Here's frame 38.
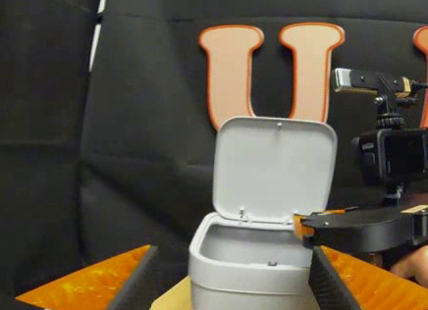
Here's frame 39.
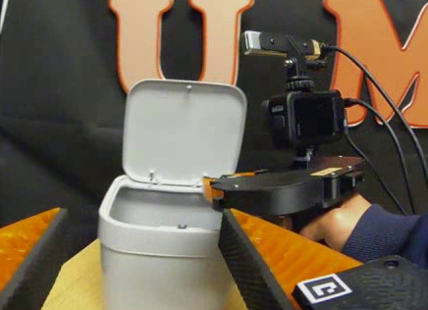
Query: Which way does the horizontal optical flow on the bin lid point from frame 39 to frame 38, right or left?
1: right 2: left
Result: 1
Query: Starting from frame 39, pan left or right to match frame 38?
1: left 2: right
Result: 1
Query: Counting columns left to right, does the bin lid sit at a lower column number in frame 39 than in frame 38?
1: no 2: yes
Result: 2
